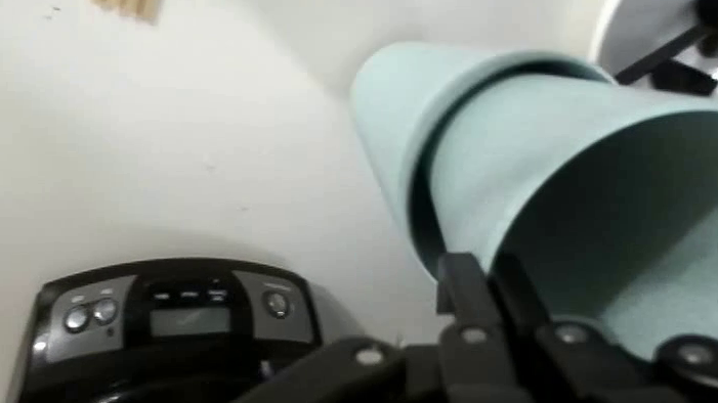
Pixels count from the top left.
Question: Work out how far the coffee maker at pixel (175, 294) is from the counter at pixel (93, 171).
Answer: Around 6.8 cm, point to point.

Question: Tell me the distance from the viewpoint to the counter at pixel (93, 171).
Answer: 34.5 cm from the camera.

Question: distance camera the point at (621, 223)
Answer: Depth: 23.6 cm.

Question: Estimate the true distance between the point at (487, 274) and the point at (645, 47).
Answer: It comes to 28.4 cm.

